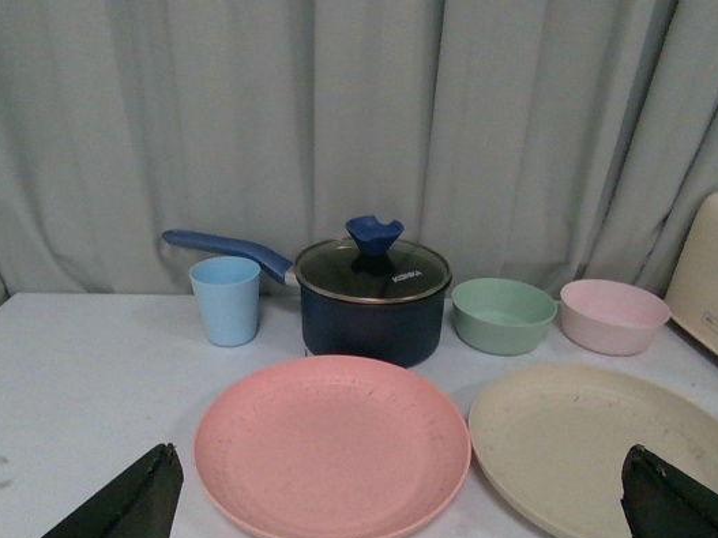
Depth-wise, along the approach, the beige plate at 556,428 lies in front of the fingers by 12 inches.
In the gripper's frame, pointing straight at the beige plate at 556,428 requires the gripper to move down.
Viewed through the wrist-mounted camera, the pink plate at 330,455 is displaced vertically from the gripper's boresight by 10 inches down.
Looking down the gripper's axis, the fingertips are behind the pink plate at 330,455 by 11 inches.
